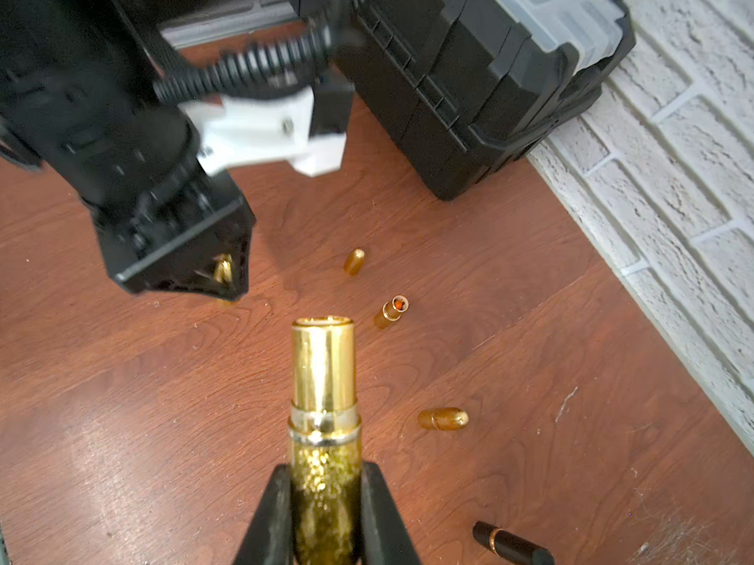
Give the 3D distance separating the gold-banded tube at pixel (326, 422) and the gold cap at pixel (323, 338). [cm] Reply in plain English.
The vector from the gold-banded tube at pixel (326, 422) to the gold cap at pixel (323, 338) has a length of 1.8 centimetres.

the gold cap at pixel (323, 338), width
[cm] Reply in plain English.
The gold cap at pixel (323, 338) is roughly 1.5 centimetres across.

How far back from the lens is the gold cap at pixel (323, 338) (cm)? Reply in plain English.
The gold cap at pixel (323, 338) appears at a camera distance of 8.1 centimetres.

